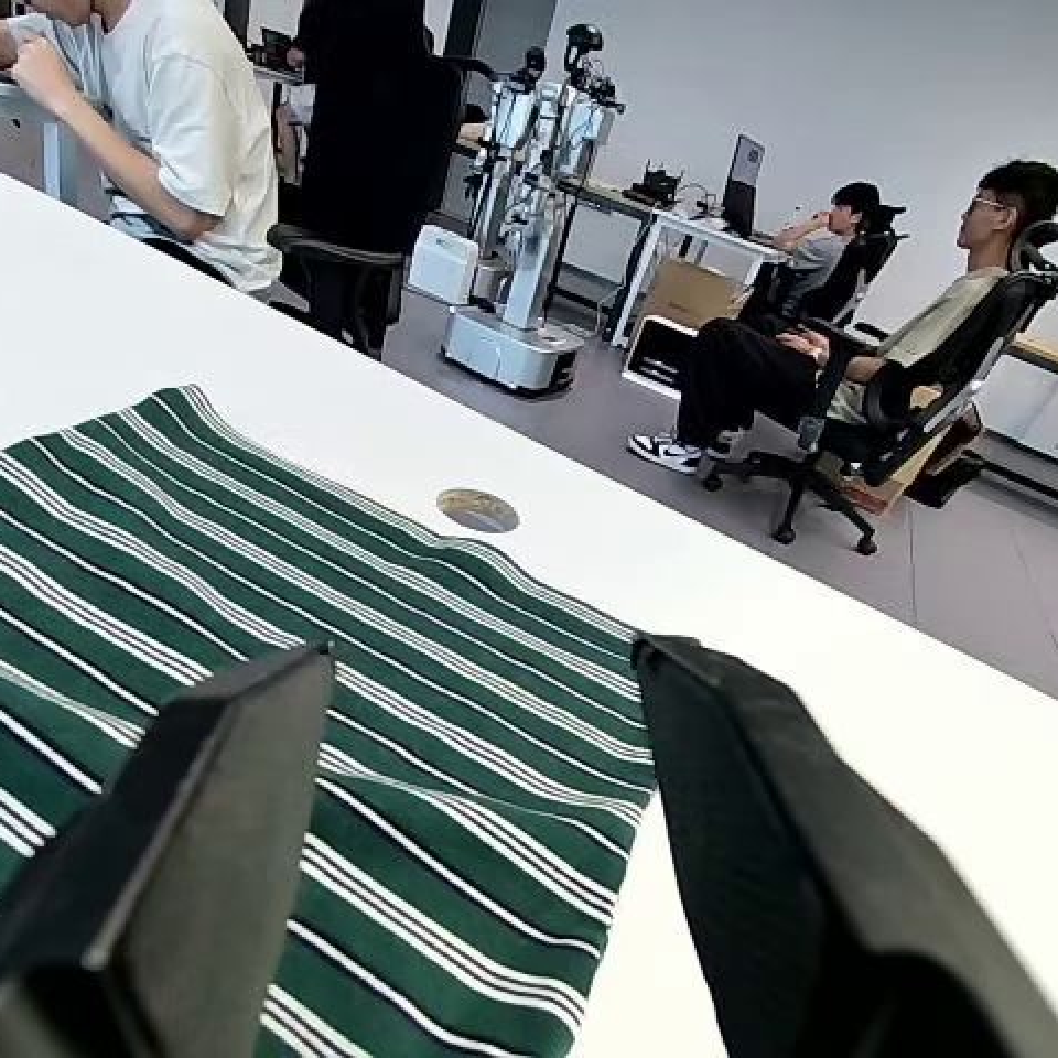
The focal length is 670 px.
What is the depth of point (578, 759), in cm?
26.3
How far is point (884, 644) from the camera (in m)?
0.40
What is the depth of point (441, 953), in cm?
18.3
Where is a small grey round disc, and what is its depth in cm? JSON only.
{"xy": [479, 510], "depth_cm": 39.3}
